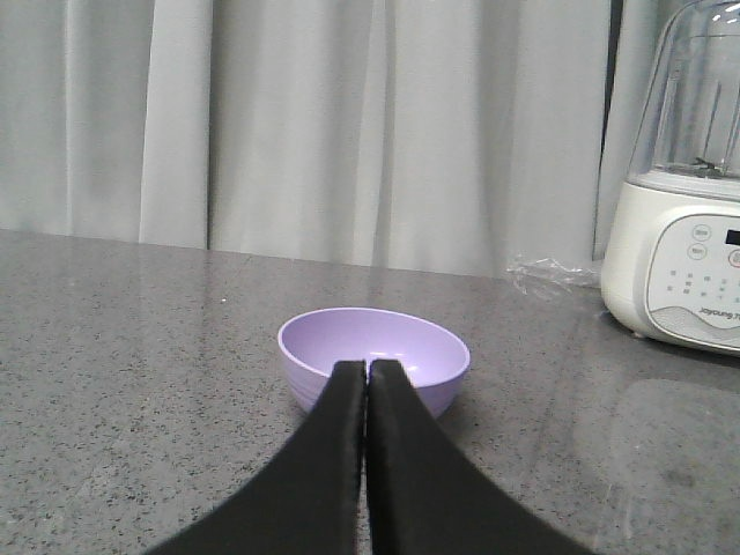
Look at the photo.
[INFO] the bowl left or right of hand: left
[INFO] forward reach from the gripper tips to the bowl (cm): 28.9
